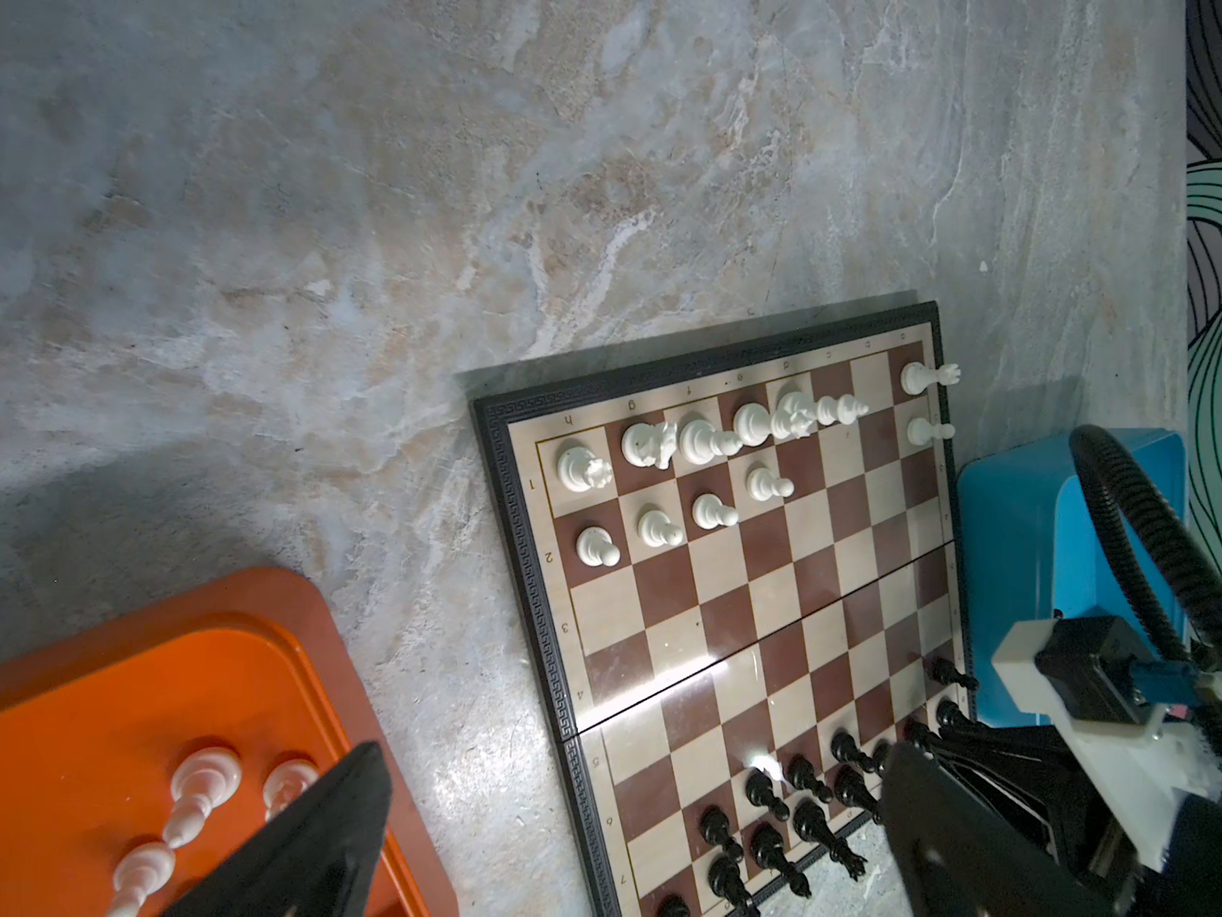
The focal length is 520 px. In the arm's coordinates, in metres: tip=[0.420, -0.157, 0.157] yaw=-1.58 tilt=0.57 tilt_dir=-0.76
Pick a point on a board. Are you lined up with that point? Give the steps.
Board: pixel (759, 638)
Going straight down, the gripper lands at: (493, 576)
Gap right in the picture ≈ 0.136 m
Gap up in the picture ≈ -0.043 m
Picture right, in the arm's axes = (cos(yaw), sin(yaw)) = (cos(-1.58), sin(-1.58)) = (-0.009, -1.000)
Picture up, in the arm's axes = (-sin(yaw), cos(yaw)) = (1.000, -0.009)
Move = gap right × picture right + gap up × picture up = 0.136 × (-0.009, -1.000) + (-0.043) × (1.000, -0.009) = (-0.044, -0.136) m
New position = tip + move = (0.420, -0.157) + (-0.044, -0.136) = (0.376, -0.293) m
Distance to move = √((-0.044)² + (-0.136)²) = 0.143 m
Lined up (within 0.02 m)? 0.143 ≥ 0.02, so no
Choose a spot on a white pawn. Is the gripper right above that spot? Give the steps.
White pawn: pixel (596, 545)
Going straight down, the gripper lands at: (493, 576)
Gap right in the picture ≈ 0.039 m
Gap up in the picture ≈ 0.013 m
Picture right, in the arm's axes = (cos(yaw), sin(yaw)) = (cos(-1.58), sin(-1.58)) = (-0.009, -1.000)
Picture up, in the arm's axes = (-sin(yaw), cos(yaw)) = (1.000, -0.009)
Move = gap right × picture right + gap up × picture up = 0.039 × (-0.009, -1.000) + 0.013 × (1.000, -0.009) = (0.013, -0.039) m
New position = tip + move = (0.420, -0.157) + (0.013, -0.039) = (0.433, -0.196) m
Distance to move = √(0.013² + (-0.039)²) = 0.041 m
Lined up (within 0.02 m)? 0.041 ≥ 0.02, so no
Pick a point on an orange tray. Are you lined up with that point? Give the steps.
Orange tray: pixel (51, 746)
Going straight down, the gripper lands at: (493, 576)
Gap right in the picture ≈ -0.143 m
Gap up in the picture ≈ -0.037 m
Picture right, in the arm's axes = (cos(yaw), sin(yaw)) = (cos(-1.58), sin(-1.58)) = (-0.009, -1.000)
Picture up, in the arm's axes = (-sin(yaw), cos(yaw)) = (1.000, -0.009)
Move = gap right × picture right + gap up × picture up = -0.143 × (-0.009, -1.000) + (-0.037) × (1.000, -0.009) = (-0.036, 0.143) m
New position = tip + move = (0.420, -0.157) + (-0.036, 0.143) = (0.384, -0.014) m
Distance to move = √((-0.036)² + 0.143²) = 0.147 m
Lined up (within 0.02 m)? 0.147 ≥ 0.02, so no
